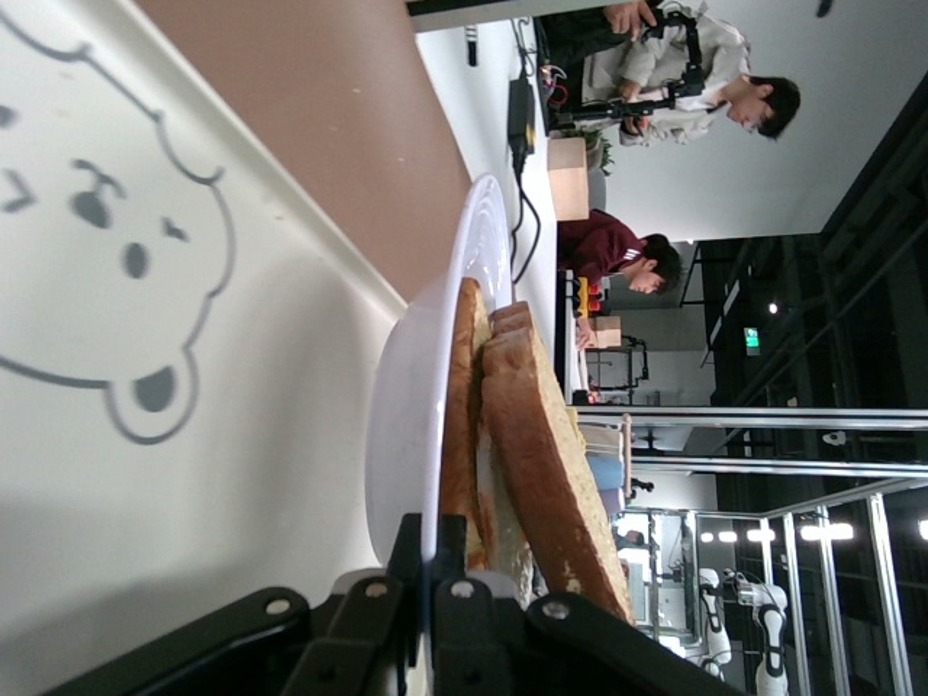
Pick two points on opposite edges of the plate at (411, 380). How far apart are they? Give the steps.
True span ≈ 14.1 cm
Opposite edges: (377, 556), (492, 177)
Span in pixels = √((492 − 377)² + (556 − 177)²) = 396 px
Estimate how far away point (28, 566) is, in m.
0.133
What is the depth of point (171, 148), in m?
0.180
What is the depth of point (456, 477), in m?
0.167
